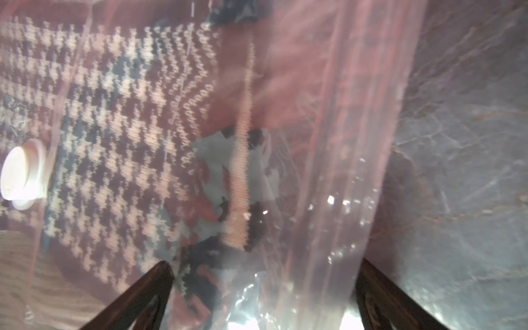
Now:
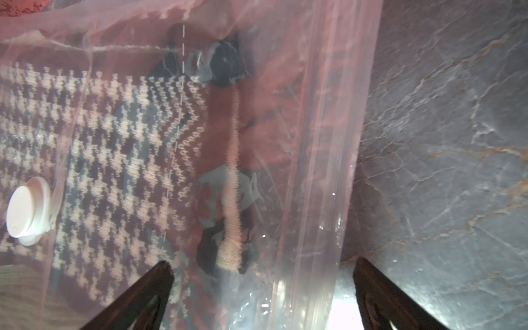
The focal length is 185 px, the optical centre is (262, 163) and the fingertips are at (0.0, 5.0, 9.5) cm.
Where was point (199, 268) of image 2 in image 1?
[201, 242]
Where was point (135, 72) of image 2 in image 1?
[139, 21]
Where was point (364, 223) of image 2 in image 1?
[389, 196]
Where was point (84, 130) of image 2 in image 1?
[83, 90]
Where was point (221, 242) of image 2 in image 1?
[226, 216]
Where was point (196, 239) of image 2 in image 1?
[198, 209]
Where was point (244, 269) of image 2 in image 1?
[250, 247]
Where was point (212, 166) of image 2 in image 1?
[220, 128]
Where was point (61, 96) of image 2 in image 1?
[61, 53]
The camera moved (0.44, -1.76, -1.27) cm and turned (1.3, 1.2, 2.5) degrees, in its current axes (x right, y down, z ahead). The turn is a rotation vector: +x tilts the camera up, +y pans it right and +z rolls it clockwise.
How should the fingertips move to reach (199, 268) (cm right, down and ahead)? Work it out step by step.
Match in image 1: (201, 242)
Lens distortion: small, but non-square pixels can throw off triangulation
Estimated depth ≈ 12.7 cm
Right of the camera ≈ -4.3 cm
Down from the camera ≈ 6.8 cm
Offset = (right, down, depth) - fingertips = (-4.3, 6.8, 12.7) - (0.0, 5.0, 9.5) = (-4.3, 1.8, 3.2) cm
Would the fingertips close on that exact spot? no
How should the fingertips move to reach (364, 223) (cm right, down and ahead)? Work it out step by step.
Match in image 1: (389, 196)
Lens distortion: small, but non-square pixels can throw off triangulation
Estimated depth ≈ 10.8 cm
Right of the camera ≈ 6.0 cm
Down from the camera ≈ 3.3 cm
Offset = (right, down, depth) - fingertips = (6.0, 3.3, 10.8) - (0.0, 5.0, 9.5) = (6.0, -1.7, 1.3) cm
Would the fingertips close on that exact spot? no
